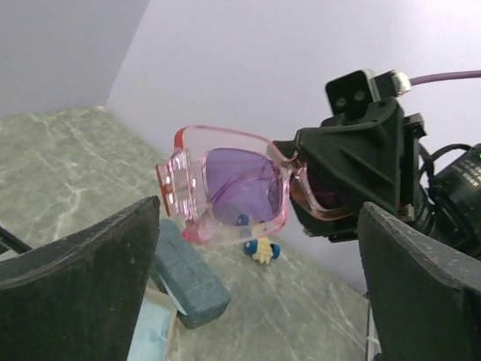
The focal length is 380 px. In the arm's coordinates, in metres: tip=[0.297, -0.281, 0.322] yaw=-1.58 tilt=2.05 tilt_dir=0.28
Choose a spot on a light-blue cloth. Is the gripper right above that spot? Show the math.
Light-blue cloth: at (147, 353)
Going straight down, the gripper lands at: (246, 225)
Error right in the image: about 0.013 m (measured in the arm's xy plane; from this camera angle, the point appears left of the landing spot)
Error up in the image: about 0.180 m (measured in the arm's xy plane; from this camera angle, the point appears below the landing spot)
Image right, in the arm's axes = (cos(yaw), sin(yaw)) = (cos(-1.58), sin(-1.58)) = (-0.009, -1.000)
Image up, in the arm's axes = (-sin(yaw), cos(yaw)) = (1.000, -0.009)
Move = error right * image right + error up * image up = 0.013 * (-0.009, -1.000) + 0.180 * (1.000, -0.009) = (0.180, -0.015) m
Target = tip + move = (0.297, -0.281) + (0.180, -0.015) = (0.477, -0.296) m
Distance to move = sqrt(0.180^2 + (-0.015)^2) = 0.181 m
Lined up (within 0.02 m)? 0.181 >= 0.02, so no
